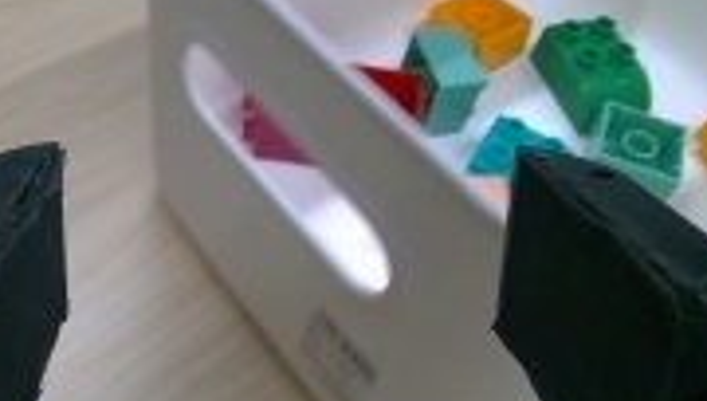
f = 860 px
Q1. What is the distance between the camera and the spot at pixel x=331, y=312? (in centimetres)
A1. 23.1 centimetres or so.

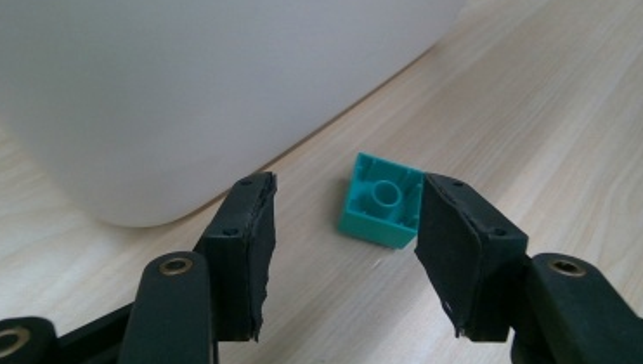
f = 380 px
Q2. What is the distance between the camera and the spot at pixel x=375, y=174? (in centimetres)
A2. 17.2 centimetres or so.

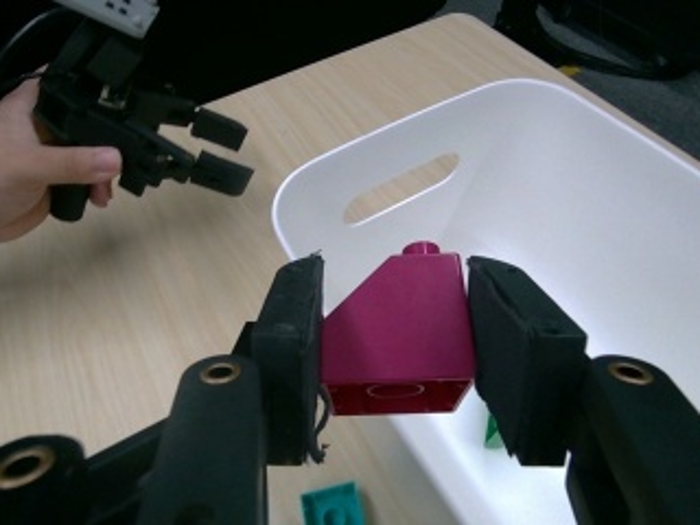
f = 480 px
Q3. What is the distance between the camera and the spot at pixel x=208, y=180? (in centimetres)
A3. 32.7 centimetres or so.

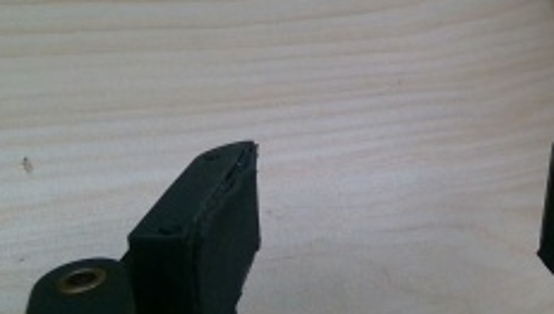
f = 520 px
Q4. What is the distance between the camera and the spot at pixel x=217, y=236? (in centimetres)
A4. 8.0 centimetres or so.

